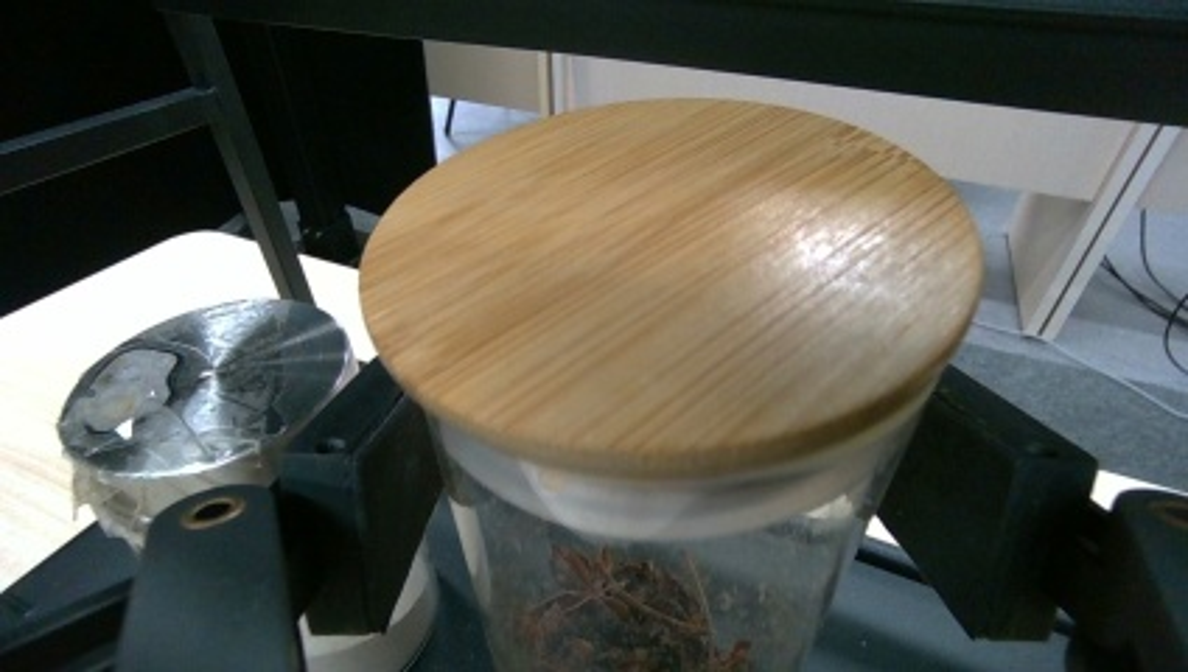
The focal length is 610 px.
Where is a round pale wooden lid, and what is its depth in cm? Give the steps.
Location: (671, 284)
Endpoints: (362, 289), (979, 289)
Apparent size = 979 - 362 = 617 px
Actual size ≈ 5.0 cm
Distance from the camera = focal length * actual size / apparent size = 610 * 5.0 / 617 = 4.9 cm
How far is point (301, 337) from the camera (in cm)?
13.6
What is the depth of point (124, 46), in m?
0.848
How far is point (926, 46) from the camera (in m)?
0.119
